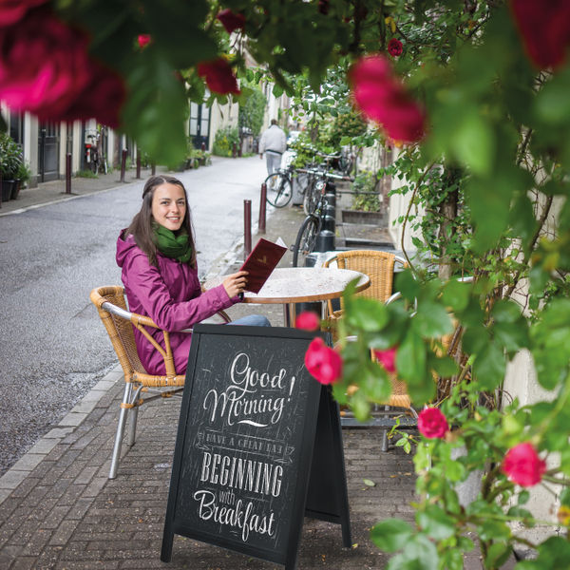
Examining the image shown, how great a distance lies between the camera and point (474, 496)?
3377 millimetres

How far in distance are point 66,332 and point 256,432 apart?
13.7ft

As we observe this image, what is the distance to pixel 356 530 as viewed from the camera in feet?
11.3

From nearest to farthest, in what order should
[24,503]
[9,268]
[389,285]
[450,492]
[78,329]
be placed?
[450,492] → [24,503] → [389,285] → [78,329] → [9,268]

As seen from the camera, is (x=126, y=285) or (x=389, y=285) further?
(x=389, y=285)

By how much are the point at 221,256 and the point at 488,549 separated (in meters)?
9.65

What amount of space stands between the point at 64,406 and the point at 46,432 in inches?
18.5

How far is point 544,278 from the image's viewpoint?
116cm

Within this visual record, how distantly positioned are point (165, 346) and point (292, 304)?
1461 mm

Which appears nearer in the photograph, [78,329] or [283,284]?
[283,284]

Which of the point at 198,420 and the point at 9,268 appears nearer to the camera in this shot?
the point at 198,420

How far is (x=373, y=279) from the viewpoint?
5418 mm

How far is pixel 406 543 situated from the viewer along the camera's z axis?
121 cm

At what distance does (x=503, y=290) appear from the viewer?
3631mm

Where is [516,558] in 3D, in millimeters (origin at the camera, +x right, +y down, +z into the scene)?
(1014, 1197, 3209)

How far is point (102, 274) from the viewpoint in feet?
30.0

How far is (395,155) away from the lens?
1209 cm

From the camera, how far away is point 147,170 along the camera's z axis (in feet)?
88.2

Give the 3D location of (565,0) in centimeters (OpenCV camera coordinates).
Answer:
(24, -24, 63)

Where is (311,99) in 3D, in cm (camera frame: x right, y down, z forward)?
(20, -144, 569)

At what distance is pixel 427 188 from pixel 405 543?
394 cm

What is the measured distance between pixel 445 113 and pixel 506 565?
2933 mm

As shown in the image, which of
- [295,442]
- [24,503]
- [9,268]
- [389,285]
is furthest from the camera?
[9,268]
